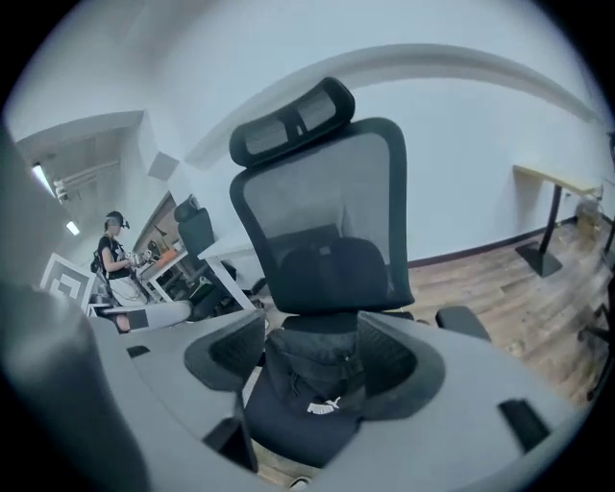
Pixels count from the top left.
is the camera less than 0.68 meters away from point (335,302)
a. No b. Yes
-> b
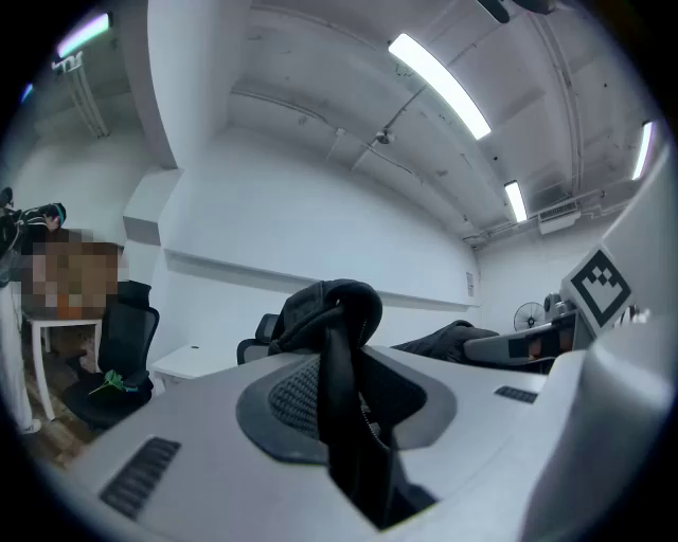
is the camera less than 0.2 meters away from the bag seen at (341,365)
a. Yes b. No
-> a
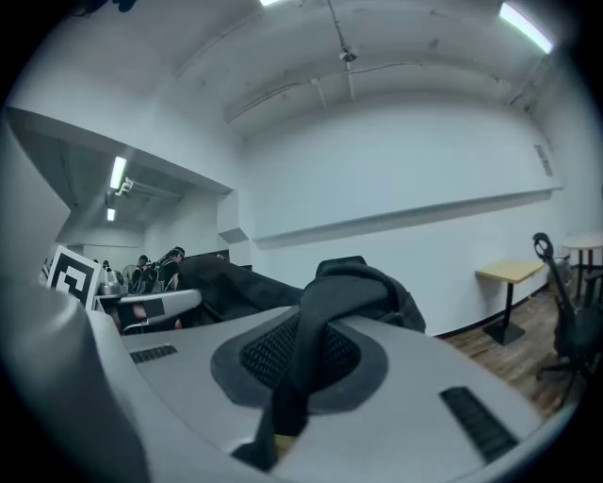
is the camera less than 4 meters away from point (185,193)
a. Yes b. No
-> a
